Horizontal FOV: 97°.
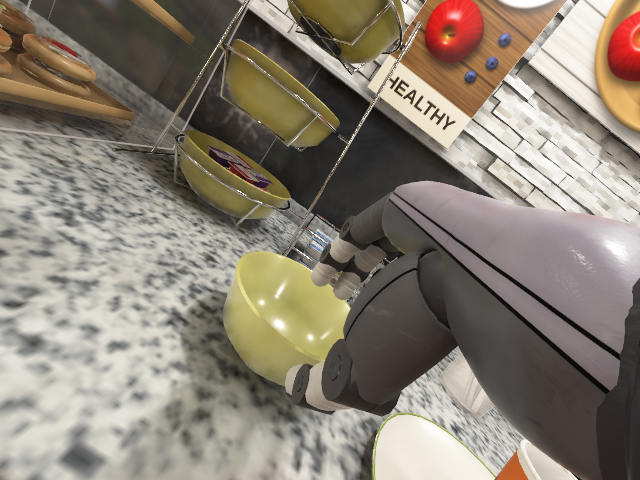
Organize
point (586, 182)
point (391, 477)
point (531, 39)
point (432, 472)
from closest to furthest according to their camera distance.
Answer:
point (391, 477) → point (432, 472) → point (531, 39) → point (586, 182)

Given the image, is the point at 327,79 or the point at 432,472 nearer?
the point at 432,472

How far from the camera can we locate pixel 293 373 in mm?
137

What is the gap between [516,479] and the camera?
19.9 cm

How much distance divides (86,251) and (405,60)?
0.659m

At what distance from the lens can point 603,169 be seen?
0.635 meters

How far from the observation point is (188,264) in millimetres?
314

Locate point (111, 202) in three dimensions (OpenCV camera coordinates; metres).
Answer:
(-0.238, -0.043, 0.321)

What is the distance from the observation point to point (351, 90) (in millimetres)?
651

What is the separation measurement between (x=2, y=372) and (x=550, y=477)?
1.250ft

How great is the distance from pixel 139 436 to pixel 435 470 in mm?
268

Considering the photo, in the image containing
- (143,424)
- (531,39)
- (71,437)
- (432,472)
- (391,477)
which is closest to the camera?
(71,437)

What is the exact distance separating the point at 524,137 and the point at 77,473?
833mm

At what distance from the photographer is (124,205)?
33.1cm

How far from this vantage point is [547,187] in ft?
2.124

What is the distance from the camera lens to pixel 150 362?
197mm

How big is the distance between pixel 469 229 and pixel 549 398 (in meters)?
0.036

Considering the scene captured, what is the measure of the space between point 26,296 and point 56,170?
0.637ft

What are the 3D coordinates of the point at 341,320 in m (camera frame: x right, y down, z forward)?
(0.023, 0.088, 0.306)

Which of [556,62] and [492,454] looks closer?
[492,454]

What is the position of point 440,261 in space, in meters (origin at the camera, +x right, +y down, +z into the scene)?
(0.032, 0.006, 0.074)

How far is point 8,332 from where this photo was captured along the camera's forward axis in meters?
0.161

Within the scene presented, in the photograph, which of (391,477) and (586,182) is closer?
(391,477)
